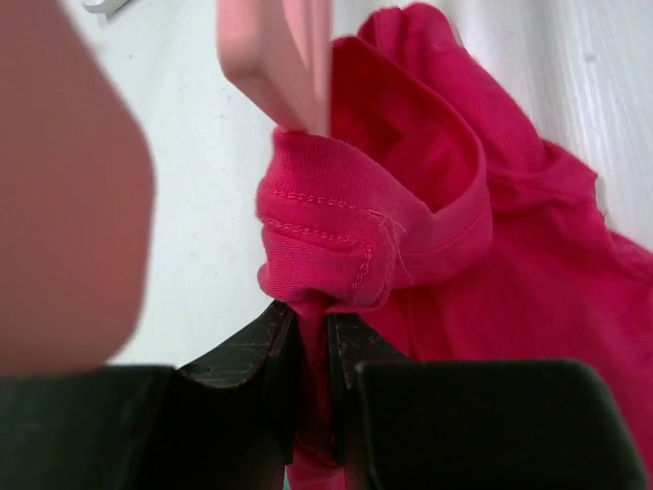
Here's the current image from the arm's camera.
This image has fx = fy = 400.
What is the direct line distance between the surface at (381,21) and the surface at (253,308) in cm? Tell me briefly.
I'd say 26.3 cm.

Determine whether the surface at (431,16) or the surface at (277,50) is closer to the camera. Tell me briefly.
I'd say the surface at (277,50).

Find the distance between the surface at (431,16) and the surface at (462,203). Measure in cm. Tell me briefly.
approx 14.1 cm

Is the gap between the camera and the surface at (462,203) smaller than 51 cm?
Yes

Which has the lower depth value, the surface at (630,137) or the surface at (381,21)? Tell me briefly.
the surface at (630,137)

What depth would a depth sensor at the camera report for the surface at (206,226) in cm? Tell me briefly.
The surface at (206,226) sits about 40.6 cm away.

Along the viewing direction, how far away is the surface at (253,308) in cm? Tell me briefly.
Estimated at 38.2 cm.

If you stretched a string from the surface at (277,50) straight to the surface at (630,137), how long would it be in cm? Tell me briefly.
My estimate is 23.5 cm.

